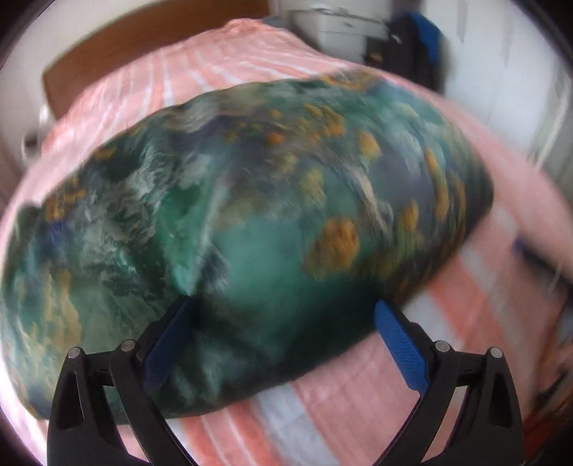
Relative to the camera, the spot at pixel <341, 350> sits at a depth of 11.0 centimetres.
The straight-line distance between the spot at pixel <226, 362> and the spot at pixel <396, 410> is 10.0 centimetres.
The segment joining the spot at pixel <342, 366> and the spot at pixel <360, 308> has a length of 3.6 centimetres.
The camera depth at the spot at pixel <362, 360> is 10.8 centimetres.
From the spot at pixel <362, 360> to the spot at pixel <367, 412> it is 3.3 centimetres.
The distance between the lens and the spot at pixel <360, 308> is 10.9 centimetres.
The z-distance from the camera to the spot at pixel <396, 410> is 8.6 centimetres.
